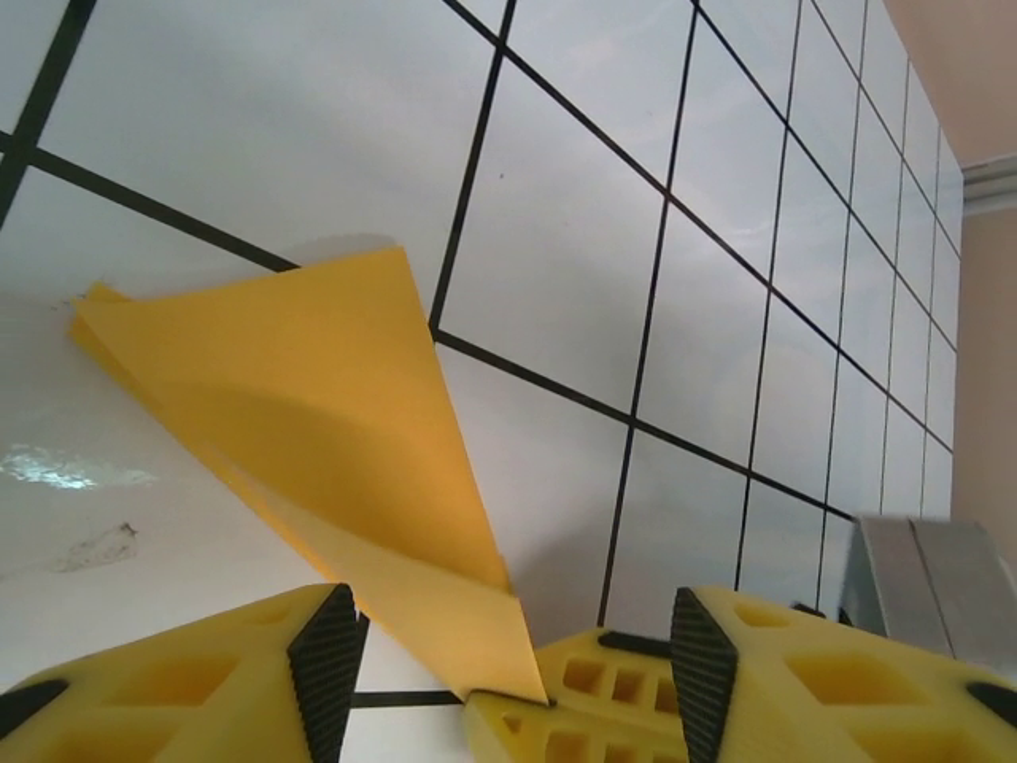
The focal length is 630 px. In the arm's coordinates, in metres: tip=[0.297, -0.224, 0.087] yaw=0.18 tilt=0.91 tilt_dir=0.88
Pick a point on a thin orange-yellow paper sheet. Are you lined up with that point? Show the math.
Thin orange-yellow paper sheet: at (297, 380)
Spot straight below the gripper: (282, 544)
Error right in the picture ≈ 0.003 m
Error up in the picture ≈ 0.039 m
Picture right, in the arm's axes = (cos(yaw), sin(yaw)) = (cos(0.18), sin(0.18)) = (0.984, 0.179)
Picture up, in the arm's axes = (-sin(yaw), cos(yaw)) = (-0.179, 0.984)
Move = error right · picture right + error up · picture up = 0.003 · (0.984, 0.179) + 0.039 · (-0.179, 0.984) = (-0.004, 0.039) m
Goal = tip + move = (0.297, -0.224) + (-0.004, 0.039) = (0.293, -0.185) m
Distance to move = √((-0.004)² + 0.039²) = 0.039 m
Lined up (within 0.02 m)? 0.039 ≥ 0.02, so no
